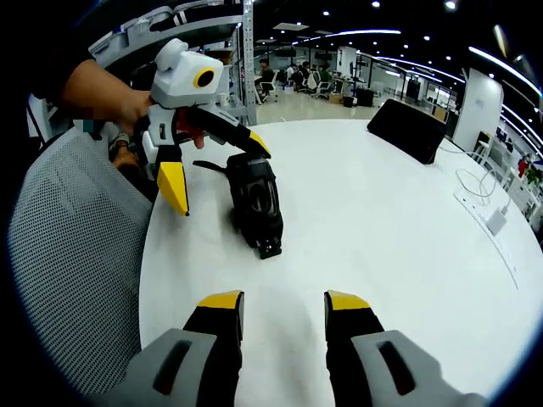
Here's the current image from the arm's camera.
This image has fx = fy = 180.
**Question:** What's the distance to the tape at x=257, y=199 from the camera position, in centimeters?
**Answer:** 15.9 cm

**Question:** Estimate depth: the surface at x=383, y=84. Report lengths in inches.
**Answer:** 149.7 in

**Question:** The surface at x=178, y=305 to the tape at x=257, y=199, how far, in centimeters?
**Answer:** 13.7 cm

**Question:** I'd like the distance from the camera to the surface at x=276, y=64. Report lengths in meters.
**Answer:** 4.107 m

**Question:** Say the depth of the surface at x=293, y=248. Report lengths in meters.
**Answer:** 0.194 m

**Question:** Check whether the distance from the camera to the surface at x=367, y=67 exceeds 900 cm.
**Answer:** nope

